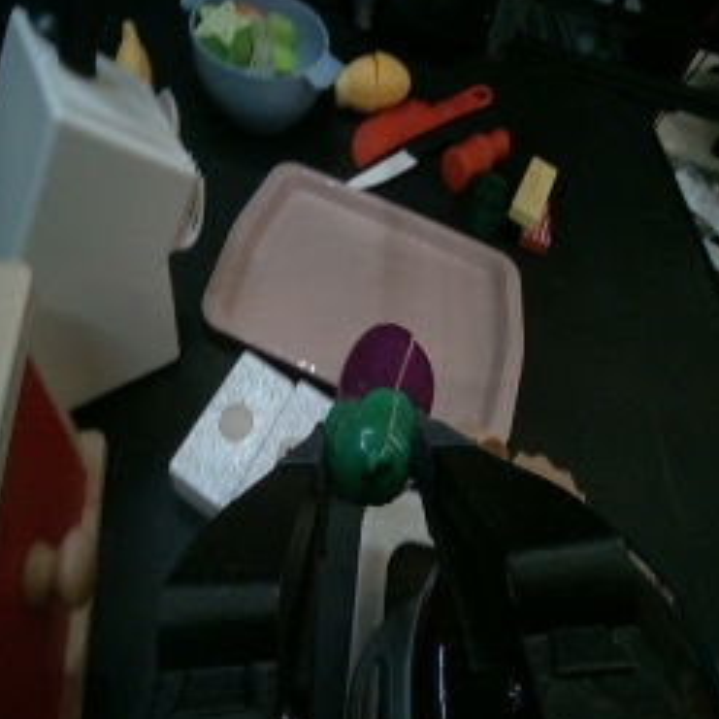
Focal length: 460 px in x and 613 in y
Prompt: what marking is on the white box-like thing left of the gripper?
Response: Round grey spots on a speckled surface.

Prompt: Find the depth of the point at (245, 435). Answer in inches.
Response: Roughly 10.0 inches.

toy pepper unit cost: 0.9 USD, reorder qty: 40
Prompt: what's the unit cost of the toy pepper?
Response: The toy pepper costs 0.9 USD per unit.

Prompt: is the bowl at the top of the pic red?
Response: No, it's blue-grey.

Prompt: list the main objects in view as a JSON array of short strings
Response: ["pink tray", "green toy pepper", "purple toy vegetable", "bowl with toy food", "yellow toy food", "orange-red toy knife", "red toy piece", "yellow block", "white speckled blocks", "white housing", "red panel with wooden knob", "black gripper"]

